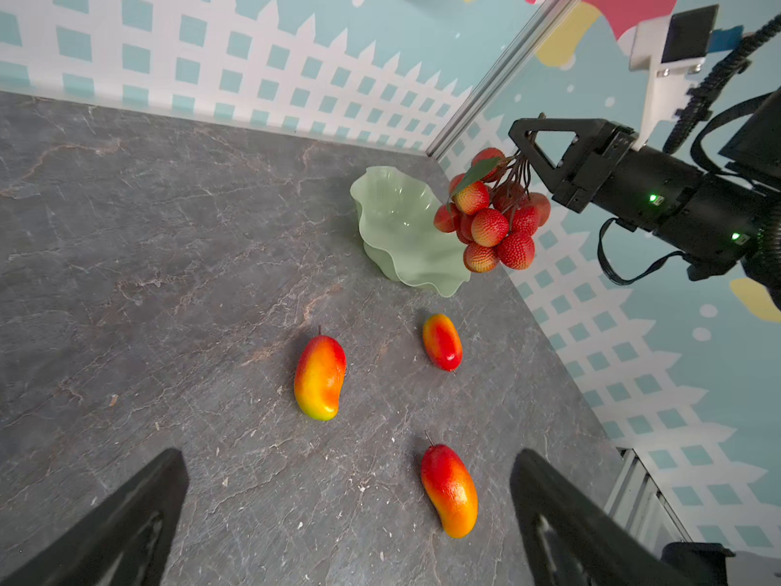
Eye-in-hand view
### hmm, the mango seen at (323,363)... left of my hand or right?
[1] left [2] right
[1]

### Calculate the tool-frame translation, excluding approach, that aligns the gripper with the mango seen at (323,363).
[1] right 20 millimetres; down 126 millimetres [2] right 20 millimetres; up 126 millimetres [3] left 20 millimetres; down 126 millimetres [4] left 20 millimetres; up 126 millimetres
[3]

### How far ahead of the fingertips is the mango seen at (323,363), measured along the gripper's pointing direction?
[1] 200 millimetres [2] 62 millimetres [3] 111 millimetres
[1]

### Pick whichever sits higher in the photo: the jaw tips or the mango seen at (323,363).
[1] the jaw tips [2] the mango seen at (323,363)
[2]

